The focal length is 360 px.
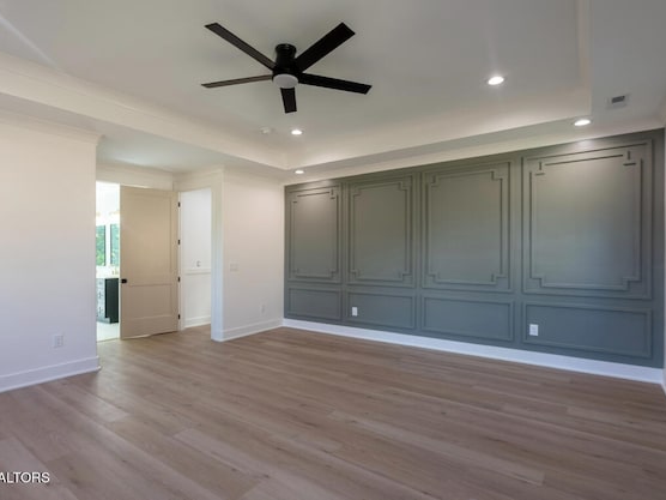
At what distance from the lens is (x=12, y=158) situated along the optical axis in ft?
10.7

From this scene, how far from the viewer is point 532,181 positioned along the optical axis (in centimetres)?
418

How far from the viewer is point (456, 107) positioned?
12.9ft

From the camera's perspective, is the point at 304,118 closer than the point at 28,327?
No

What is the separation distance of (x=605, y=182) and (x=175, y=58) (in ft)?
14.1

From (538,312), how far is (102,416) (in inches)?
174

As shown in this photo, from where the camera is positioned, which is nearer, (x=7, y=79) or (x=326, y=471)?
(x=326, y=471)

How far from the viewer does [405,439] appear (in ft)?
8.23

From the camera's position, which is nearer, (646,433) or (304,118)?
(646,433)

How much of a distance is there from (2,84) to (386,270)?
14.8 ft

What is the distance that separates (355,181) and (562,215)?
274 cm

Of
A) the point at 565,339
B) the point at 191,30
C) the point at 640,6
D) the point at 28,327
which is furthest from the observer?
the point at 565,339

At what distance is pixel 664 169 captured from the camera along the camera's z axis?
11.5 ft

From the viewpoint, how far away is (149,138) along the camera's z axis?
395 centimetres

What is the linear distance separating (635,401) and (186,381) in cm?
410

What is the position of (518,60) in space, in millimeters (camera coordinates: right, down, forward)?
(1521, -1558, 2989)

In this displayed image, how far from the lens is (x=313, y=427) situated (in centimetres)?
267

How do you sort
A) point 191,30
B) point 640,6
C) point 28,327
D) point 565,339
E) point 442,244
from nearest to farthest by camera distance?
point 640,6, point 191,30, point 28,327, point 565,339, point 442,244

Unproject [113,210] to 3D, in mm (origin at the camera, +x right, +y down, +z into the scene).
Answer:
(-4420, -794, 7125)

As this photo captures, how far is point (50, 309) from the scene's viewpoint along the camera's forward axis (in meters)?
3.51

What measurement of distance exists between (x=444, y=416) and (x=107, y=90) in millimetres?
4183

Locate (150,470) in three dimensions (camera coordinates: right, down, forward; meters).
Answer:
(-1.08, 1.30, 2.10)

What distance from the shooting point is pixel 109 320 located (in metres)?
6.43
